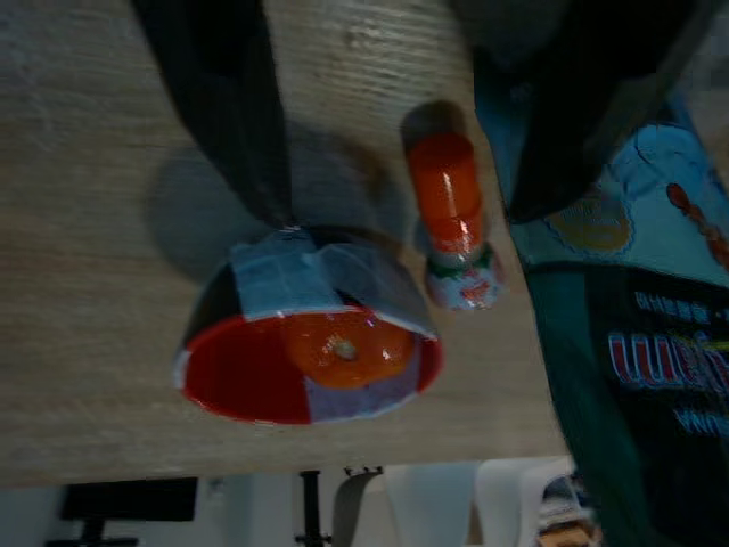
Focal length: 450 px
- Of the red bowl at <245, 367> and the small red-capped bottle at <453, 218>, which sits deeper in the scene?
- the red bowl
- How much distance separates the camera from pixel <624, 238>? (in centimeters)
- approx. 13.3cm
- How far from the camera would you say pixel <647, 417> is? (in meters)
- approx. 0.103m
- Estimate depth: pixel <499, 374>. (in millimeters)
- approx. 410mm
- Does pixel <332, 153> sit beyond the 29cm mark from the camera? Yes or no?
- no
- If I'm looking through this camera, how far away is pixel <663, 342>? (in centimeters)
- approx. 11.6cm
